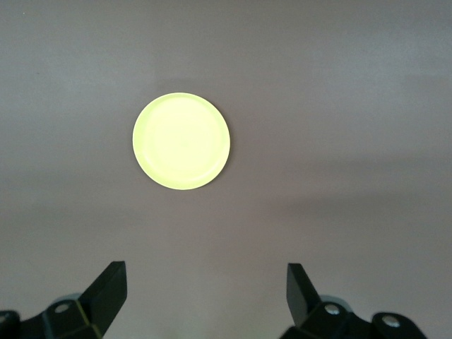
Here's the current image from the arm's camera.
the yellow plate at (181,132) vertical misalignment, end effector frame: up 0.090 m
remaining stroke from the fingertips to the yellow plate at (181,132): 0.374 m
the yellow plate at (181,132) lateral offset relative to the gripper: left 0.075 m
